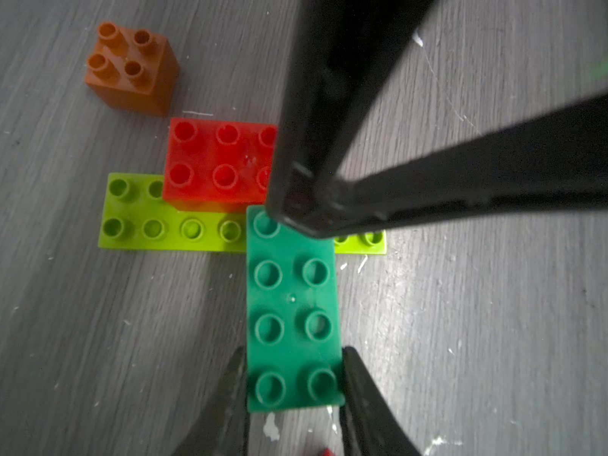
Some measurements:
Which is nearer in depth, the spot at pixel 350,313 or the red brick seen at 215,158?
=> The red brick seen at 215,158.
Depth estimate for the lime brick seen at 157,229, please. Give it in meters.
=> 0.107 meters.
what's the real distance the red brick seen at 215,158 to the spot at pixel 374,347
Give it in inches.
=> 4.4 inches.
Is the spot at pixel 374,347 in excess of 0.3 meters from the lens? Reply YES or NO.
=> NO.
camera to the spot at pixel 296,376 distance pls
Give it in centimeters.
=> 8.3 centimeters.
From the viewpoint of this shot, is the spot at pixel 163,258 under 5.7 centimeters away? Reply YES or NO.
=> NO.
